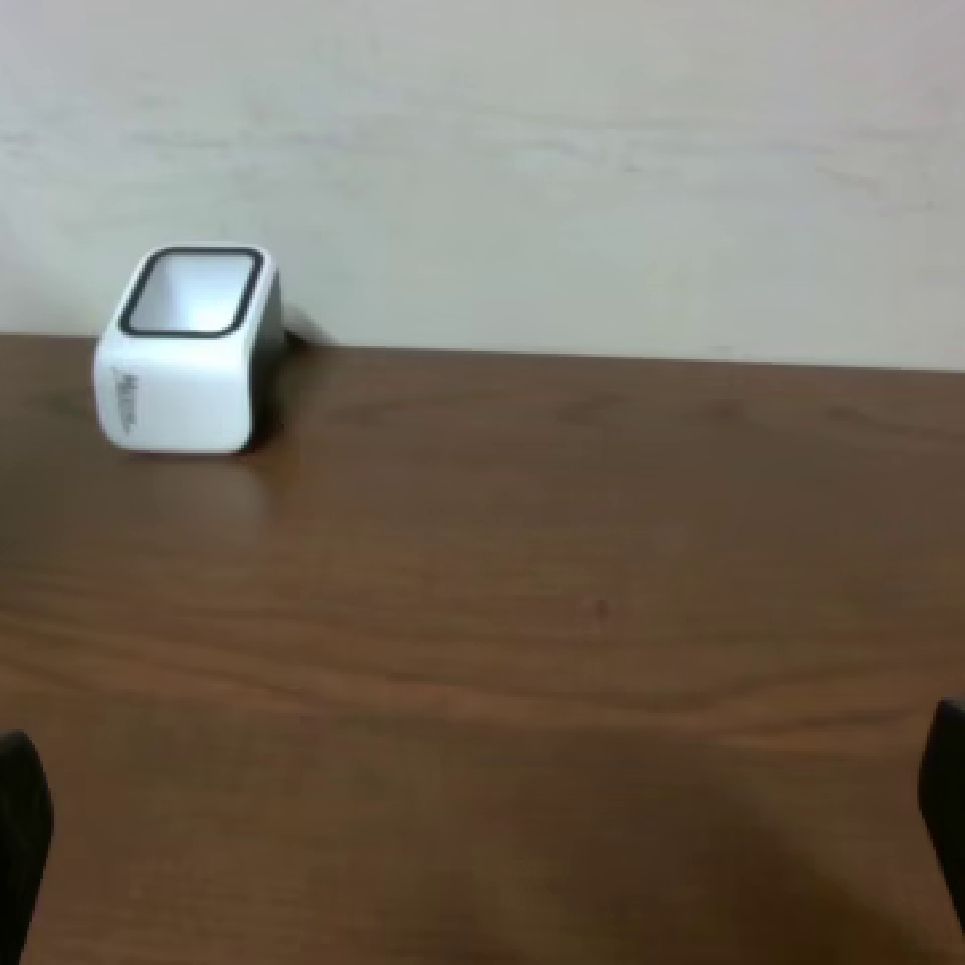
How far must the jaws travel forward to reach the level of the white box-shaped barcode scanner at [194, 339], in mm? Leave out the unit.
380
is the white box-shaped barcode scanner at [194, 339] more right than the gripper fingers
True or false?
false
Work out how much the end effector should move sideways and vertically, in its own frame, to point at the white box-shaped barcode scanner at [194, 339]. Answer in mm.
left 147 and down 53
